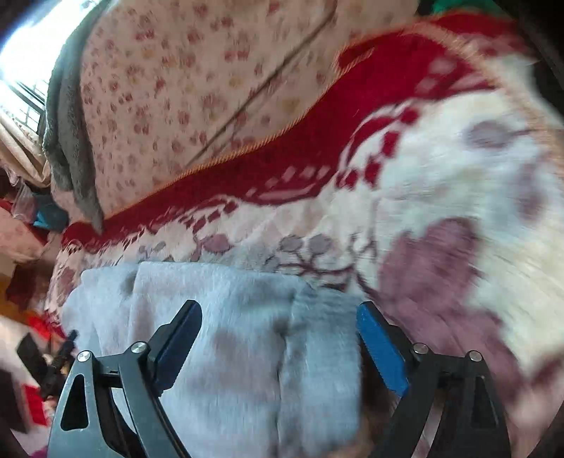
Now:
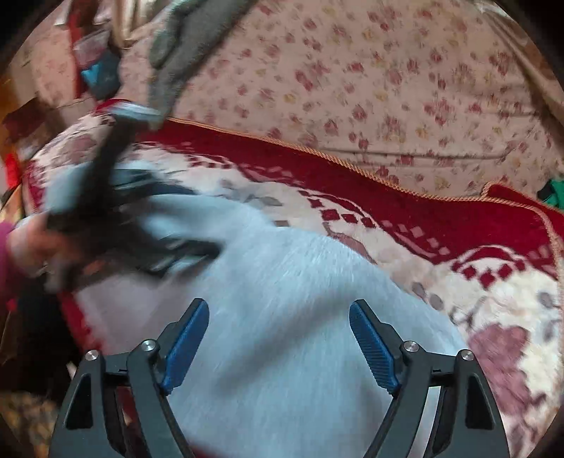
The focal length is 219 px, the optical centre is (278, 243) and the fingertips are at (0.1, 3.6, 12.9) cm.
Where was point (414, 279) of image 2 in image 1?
[283, 234]
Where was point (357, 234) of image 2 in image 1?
[220, 226]
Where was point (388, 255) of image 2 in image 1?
[248, 228]
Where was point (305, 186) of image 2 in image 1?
[184, 210]
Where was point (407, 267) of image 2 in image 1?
[271, 226]
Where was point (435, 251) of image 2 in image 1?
[312, 180]
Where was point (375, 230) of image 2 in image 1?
[238, 209]
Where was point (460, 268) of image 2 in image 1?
[343, 179]
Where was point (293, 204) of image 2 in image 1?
[173, 237]
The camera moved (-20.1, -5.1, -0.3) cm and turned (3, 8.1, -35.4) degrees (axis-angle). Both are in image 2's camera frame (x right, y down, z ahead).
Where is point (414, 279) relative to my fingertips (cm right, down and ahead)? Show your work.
In image 1: (283, 234)
Lens distortion: too large to triangulate
Depth by eye ≈ 24.1 cm
Right of the camera ≈ 17.7 cm
Down from the camera ≈ 4.8 cm
From the fingertips = (right, down, depth) − fingertips = (17.7, 4.8, 24.1) − (0.1, 3.6, 12.9) = (17.6, 1.2, 11.2) cm
Would closing now pinch that exact spot? no
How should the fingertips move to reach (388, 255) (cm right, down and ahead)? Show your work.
In image 1: (248, 228)
Lens distortion: too large to triangulate
Depth by eye ≈ 26.0 cm
Right of the camera ≈ 14.4 cm
Down from the camera ≈ 1.6 cm
From the fingertips = (right, down, depth) − fingertips = (14.4, 1.6, 26.0) − (0.1, 3.6, 12.9) = (14.3, -2.0, 13.1) cm
Would closing now pinch that exact spot? no
